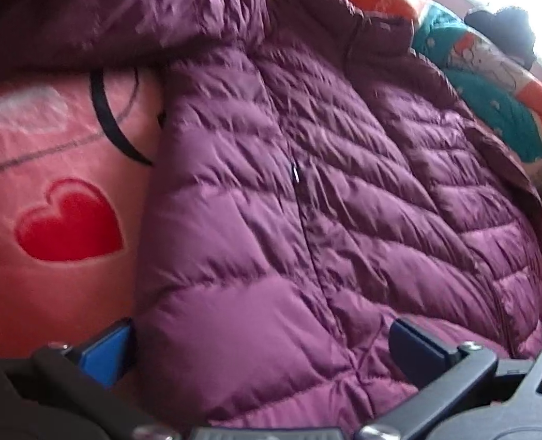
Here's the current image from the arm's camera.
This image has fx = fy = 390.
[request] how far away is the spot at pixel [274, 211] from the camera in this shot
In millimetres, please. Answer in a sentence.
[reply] In camera coordinates, the spot at pixel [274, 211] has a depth of 206 millimetres.
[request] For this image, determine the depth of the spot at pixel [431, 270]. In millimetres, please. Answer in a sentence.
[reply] Looking through the camera, the spot at pixel [431, 270] is about 236 millimetres away.
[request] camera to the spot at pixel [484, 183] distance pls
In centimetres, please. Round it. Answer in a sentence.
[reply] From the viewpoint of this photo, the spot at pixel [484, 183] is 42 centimetres away.
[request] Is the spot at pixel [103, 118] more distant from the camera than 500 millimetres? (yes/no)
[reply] no
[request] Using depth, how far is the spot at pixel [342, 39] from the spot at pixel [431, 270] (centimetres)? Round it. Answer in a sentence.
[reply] A string stretched from the spot at pixel [342, 39] to the spot at pixel [431, 270] would measure 37 centimetres.
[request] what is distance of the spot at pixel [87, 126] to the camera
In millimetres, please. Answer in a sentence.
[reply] The spot at pixel [87, 126] is at a depth of 213 millimetres.
